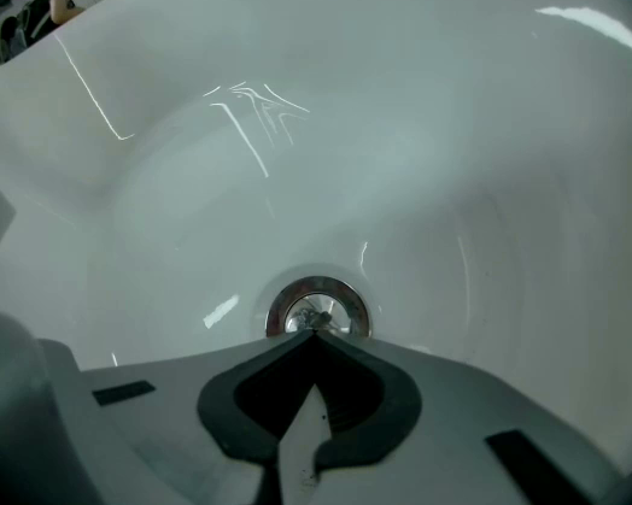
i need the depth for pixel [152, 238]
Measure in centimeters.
26.1 centimeters
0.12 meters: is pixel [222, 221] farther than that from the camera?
yes
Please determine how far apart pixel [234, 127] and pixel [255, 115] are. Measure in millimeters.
44 millimeters
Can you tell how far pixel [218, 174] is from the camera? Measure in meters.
0.266 meters
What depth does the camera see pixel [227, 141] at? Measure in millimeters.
272 millimeters
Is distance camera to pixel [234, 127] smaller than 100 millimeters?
no
